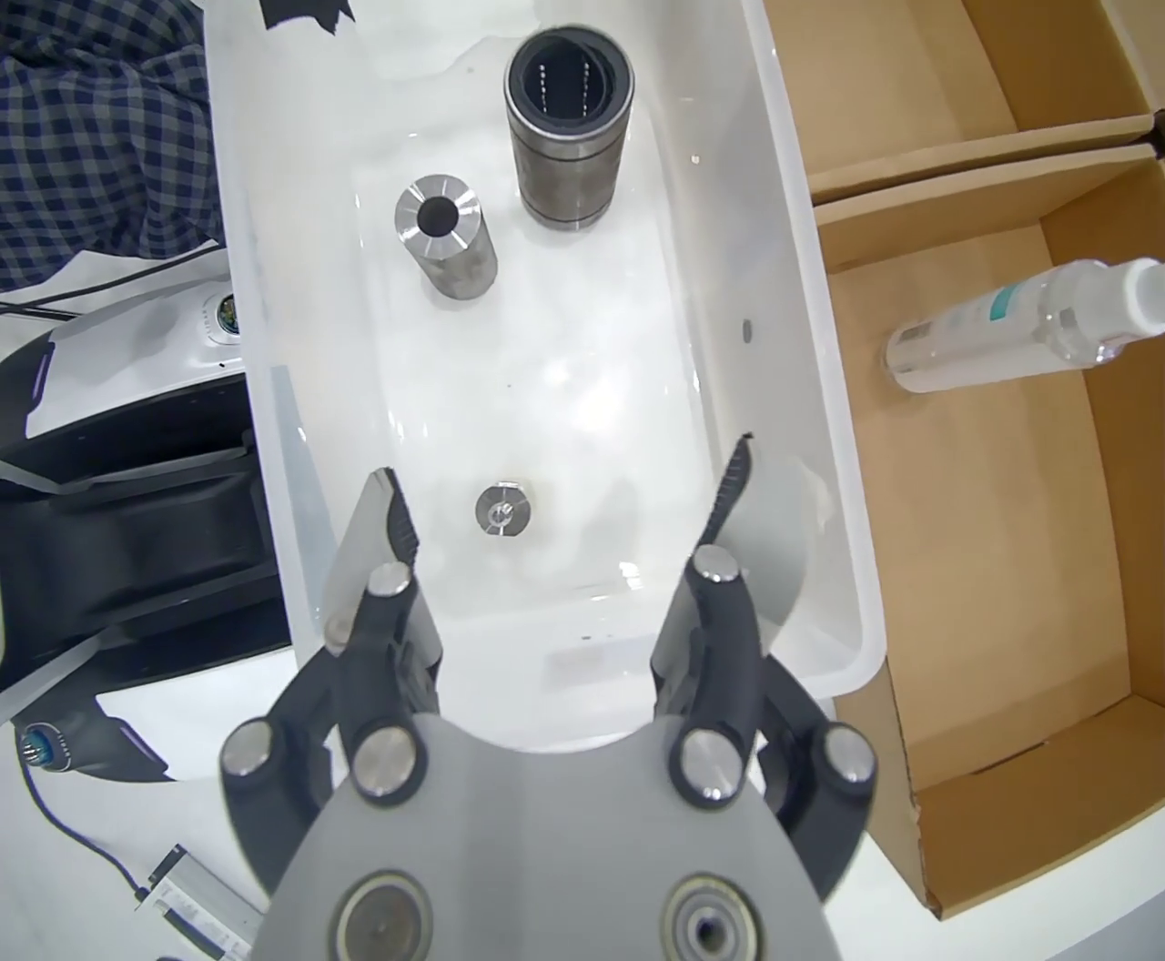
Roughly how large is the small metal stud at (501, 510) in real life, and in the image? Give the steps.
True size ≈ 2.5 cm
Endpoints: (475, 510), (531, 510)
Apparent size = 531 − 475 = 56 px
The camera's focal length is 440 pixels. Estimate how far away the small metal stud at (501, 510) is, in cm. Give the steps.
Distance from the camera = focal length × true size / apparent size = 440 × 2.5 / 56 = 19.6 cm
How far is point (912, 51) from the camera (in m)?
0.228
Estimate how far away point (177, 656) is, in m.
0.472
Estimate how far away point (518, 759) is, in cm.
5.8
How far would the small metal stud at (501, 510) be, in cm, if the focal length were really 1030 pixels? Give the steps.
Distance from the camera = focal length × true size / apparent size = 1030 × 2.5 / 56 = 46.0 cm
